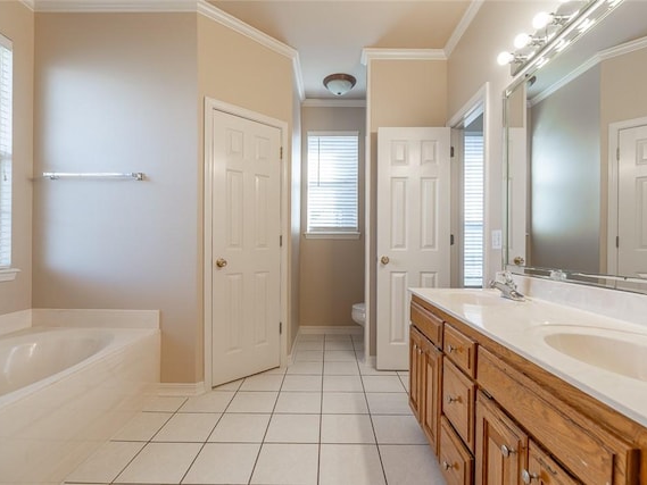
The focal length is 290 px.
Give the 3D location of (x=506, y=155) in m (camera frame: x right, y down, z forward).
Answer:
(0.99, -0.47, 1.59)

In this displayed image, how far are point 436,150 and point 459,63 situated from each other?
2.15ft

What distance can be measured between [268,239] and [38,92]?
1869 mm

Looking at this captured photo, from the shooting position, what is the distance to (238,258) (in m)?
2.25

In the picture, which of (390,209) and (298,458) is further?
(390,209)

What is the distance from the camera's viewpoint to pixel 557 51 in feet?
4.16

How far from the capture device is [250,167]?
231 centimetres

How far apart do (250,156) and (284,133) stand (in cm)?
40

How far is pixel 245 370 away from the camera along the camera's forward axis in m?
2.28

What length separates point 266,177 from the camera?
2403 mm

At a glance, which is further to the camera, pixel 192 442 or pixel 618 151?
pixel 192 442

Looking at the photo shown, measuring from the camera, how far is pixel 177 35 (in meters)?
2.04

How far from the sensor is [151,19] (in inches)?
80.1

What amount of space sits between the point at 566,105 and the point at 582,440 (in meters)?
1.25

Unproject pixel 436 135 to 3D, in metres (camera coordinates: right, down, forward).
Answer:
(0.90, -0.86, 2.36)

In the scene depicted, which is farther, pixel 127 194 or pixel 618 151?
pixel 127 194

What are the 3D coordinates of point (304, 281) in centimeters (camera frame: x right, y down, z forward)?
(-22, 44, 338)

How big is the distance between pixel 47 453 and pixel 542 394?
184 cm

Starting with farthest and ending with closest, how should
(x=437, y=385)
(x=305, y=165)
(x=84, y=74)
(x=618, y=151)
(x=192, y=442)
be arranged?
(x=305, y=165)
(x=84, y=74)
(x=192, y=442)
(x=437, y=385)
(x=618, y=151)

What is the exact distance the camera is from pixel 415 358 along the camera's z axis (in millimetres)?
1602

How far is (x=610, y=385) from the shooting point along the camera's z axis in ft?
1.80

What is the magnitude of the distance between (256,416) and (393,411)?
85 cm

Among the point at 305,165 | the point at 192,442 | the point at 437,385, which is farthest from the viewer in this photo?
the point at 305,165
